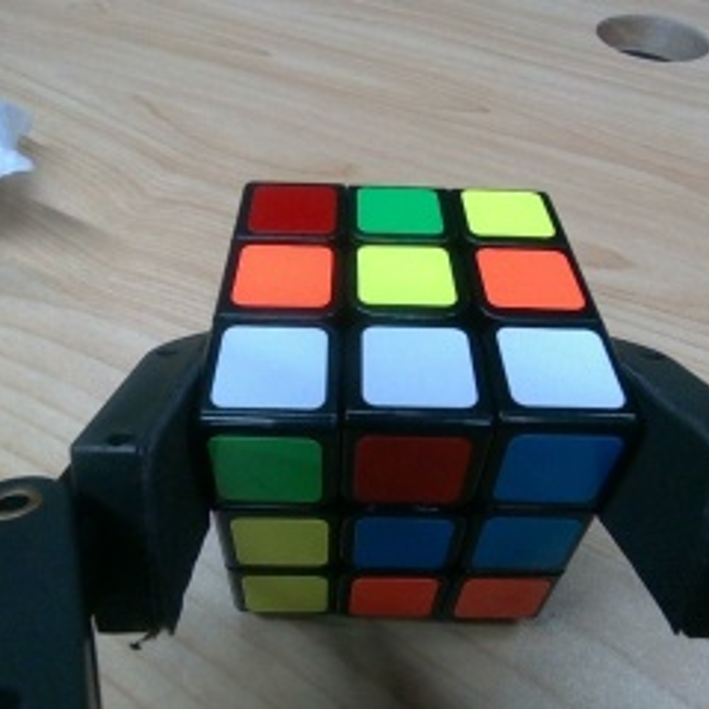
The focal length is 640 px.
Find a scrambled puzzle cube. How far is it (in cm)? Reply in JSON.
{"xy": [420, 418], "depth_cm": 7.5}
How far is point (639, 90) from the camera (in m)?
0.255
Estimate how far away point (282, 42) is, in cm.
28.0
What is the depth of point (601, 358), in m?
0.084
